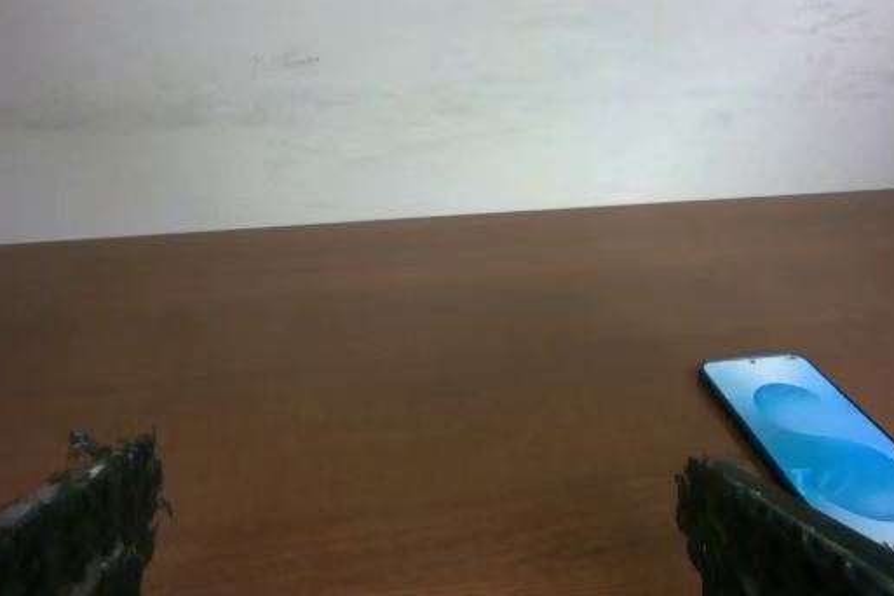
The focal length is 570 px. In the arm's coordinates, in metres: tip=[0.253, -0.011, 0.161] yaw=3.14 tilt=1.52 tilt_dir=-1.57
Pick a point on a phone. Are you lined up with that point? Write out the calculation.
Phone: at (835, 459)
Where the gripper would land if lowered vertically: below the image
Gap right in the image ≈ 0.218 m
Gap up in the image ≈ 0.159 m
Image right, in the arm's axes = (cos(yaw), sin(yaw)) = (cos(3.14), sin(3.14)) = (-1.000, 0.002)
Image up, in the arm's axes = (-sin(yaw), cos(yaw)) = (-0.002, -1.000)
Move = gap right × image right + gap up × image up = 0.218 × (-1.000, 0.002) + 0.159 × (-0.002, -1.000) = (-0.218, -0.159) m
Target = tip + move = (0.253, -0.011) + (-0.218, -0.159) = (0.035, -0.170) m
Length of the move = √((-0.218)² + (-0.159)²) = 0.270 m
Lined up (within 0.02 m)? 0.270 ≥ 0.02, so no
